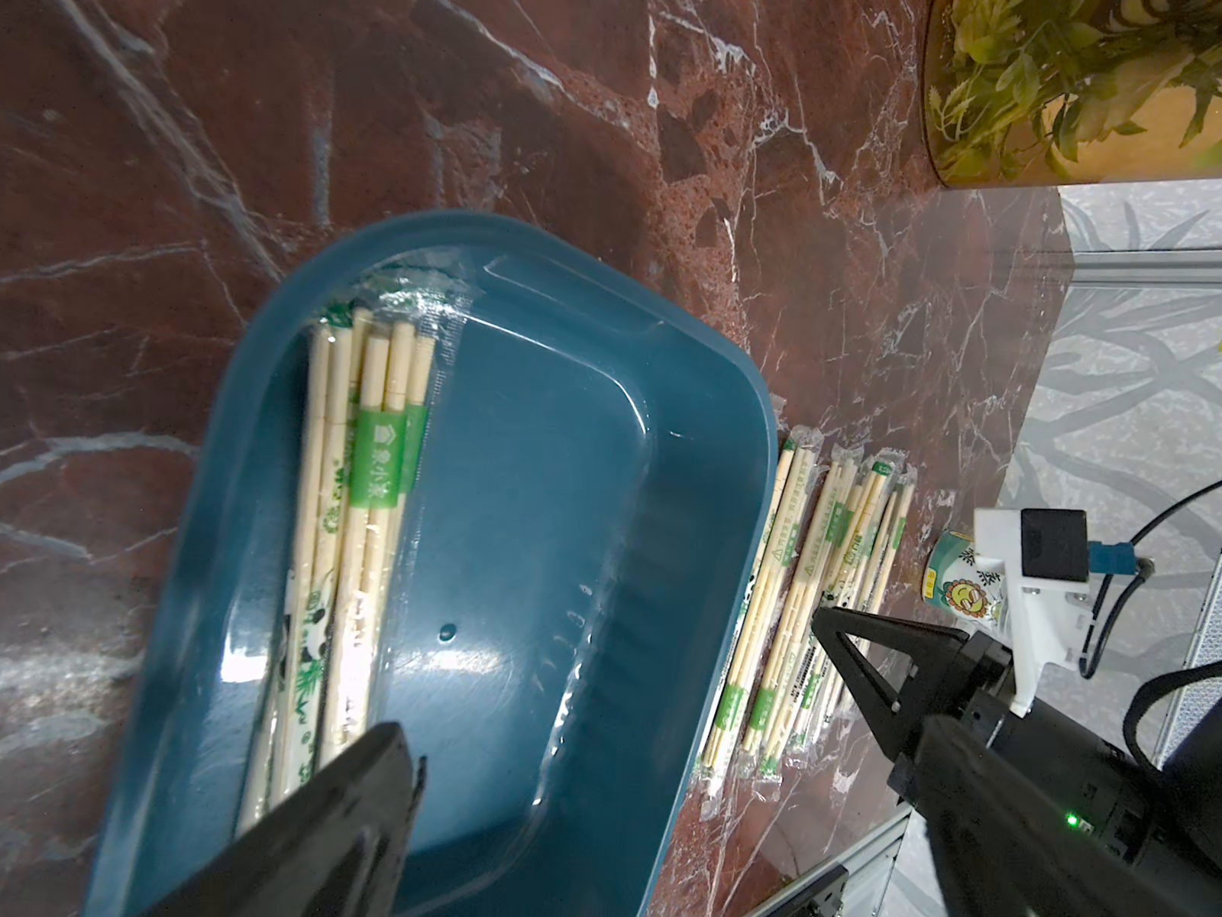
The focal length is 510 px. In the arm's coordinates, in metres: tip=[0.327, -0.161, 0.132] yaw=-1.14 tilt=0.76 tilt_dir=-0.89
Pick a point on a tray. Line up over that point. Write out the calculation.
Tray: at (601, 434)
Going straight down, the gripper lands at: (431, 536)
Error right in the image: about 0.071 m
Error up in the image: about 0.022 m
Image right, in the arm's axes = (cos(yaw), sin(yaw)) = (cos(-1.14), sin(-1.14)) = (0.418, -0.909)
Image up, in the arm's axes = (-sin(yaw), cos(yaw)) = (0.909, 0.418)
Move = error right * image right + error up * image up = 0.071 * (0.418, -0.909) + 0.022 * (0.909, 0.418) = (0.050, -0.055) m
Goal = tip + move = (0.327, -0.161) + (0.050, -0.055) = (0.377, -0.216) m
Distance to move = sqrt(0.050^2 + (-0.055)^2) = 0.074 m
Lined up already (within 0.02 m)? 0.074 >= 0.02, so no
